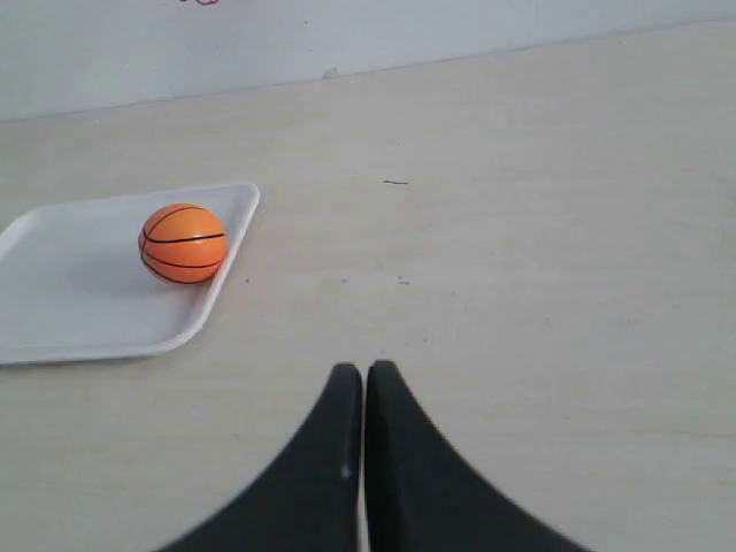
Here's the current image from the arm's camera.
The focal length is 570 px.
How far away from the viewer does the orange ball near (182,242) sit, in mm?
About 403 mm.
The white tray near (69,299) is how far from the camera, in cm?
Depth: 44.8 cm.
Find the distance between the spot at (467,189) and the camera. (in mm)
The camera is 432 mm from the spot at (467,189).
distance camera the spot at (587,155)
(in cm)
Close to 42.7 cm.
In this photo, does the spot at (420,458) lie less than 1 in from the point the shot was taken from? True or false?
False
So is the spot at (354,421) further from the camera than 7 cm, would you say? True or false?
True
